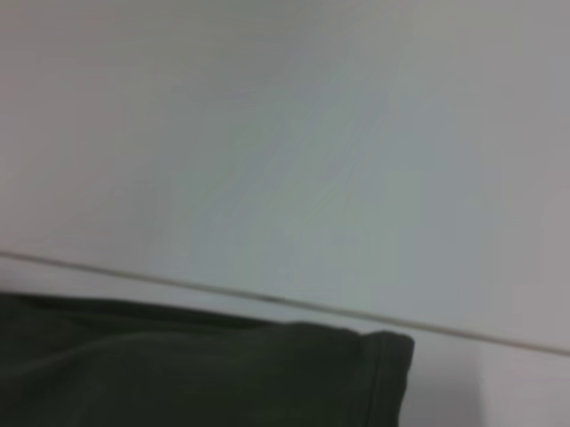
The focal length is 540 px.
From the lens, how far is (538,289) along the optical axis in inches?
12.52

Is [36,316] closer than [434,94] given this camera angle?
Yes

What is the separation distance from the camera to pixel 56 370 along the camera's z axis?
26.4cm

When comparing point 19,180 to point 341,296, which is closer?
point 341,296

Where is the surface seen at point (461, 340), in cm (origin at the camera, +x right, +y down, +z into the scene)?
(9.2, 6.7, 29.1)

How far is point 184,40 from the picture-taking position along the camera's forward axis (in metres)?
0.50

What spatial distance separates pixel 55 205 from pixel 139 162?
0.207 ft

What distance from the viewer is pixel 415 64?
49.4 centimetres

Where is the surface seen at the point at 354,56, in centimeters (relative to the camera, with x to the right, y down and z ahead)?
(5.9, -14.6, 49.9)

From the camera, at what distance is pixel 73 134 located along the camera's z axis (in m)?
0.40

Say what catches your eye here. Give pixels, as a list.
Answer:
- shirt [178, 374]

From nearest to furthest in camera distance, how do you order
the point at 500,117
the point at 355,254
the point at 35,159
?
the point at 355,254, the point at 35,159, the point at 500,117

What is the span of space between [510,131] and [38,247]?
350mm

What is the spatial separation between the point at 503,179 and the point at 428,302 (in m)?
0.13

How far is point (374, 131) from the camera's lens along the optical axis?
418mm

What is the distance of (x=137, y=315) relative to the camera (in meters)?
0.29

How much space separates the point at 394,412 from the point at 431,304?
0.230 ft

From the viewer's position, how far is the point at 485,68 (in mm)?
494
